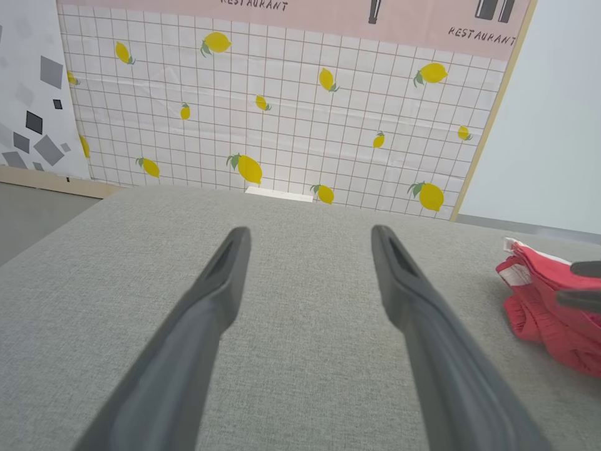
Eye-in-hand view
Operator: Tell me which of pixel (335, 118) and pixel (118, 167) sits nearer to the lens.
Robot: Pixel (335, 118) is closest.
Operator: How far away from the viewer does pixel (387, 161) sit?
Robot: Its depth is about 36.6 inches.
Operator: camera to pixel (557, 140) distance pls
Robot: It's about 39.6 inches away.
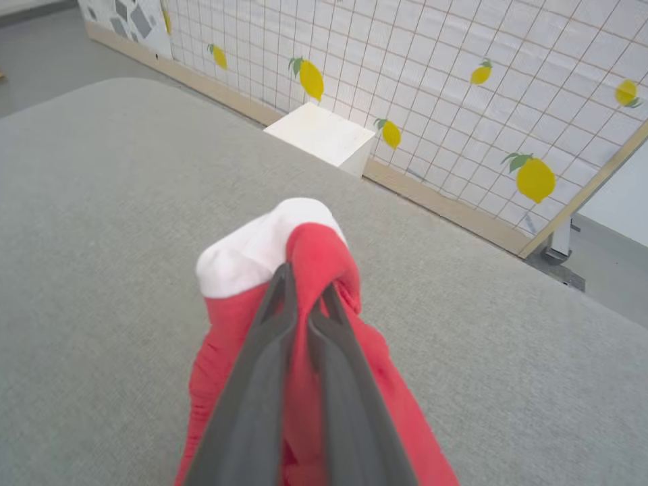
Operator: Tell me which of pixel (61, 127) and pixel (609, 262) sits nearer to the lens.
Robot: Pixel (61, 127) is closest.
Operator: How far away from the viewer does pixel (179, 146) sit?
Robot: Its depth is about 15.1 inches.
Operator: camera to pixel (296, 125) distance pls
Robot: It's about 34.1 inches away.
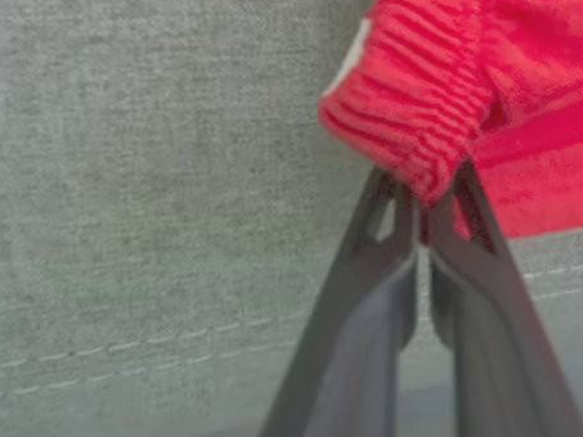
Operator: How far away from the viewer does pixel (344, 187) sit?
Robot: Its depth is about 5.5 inches.
Operator: camera to pixel (241, 27) distance pls
Robot: It's about 5.1 inches away.
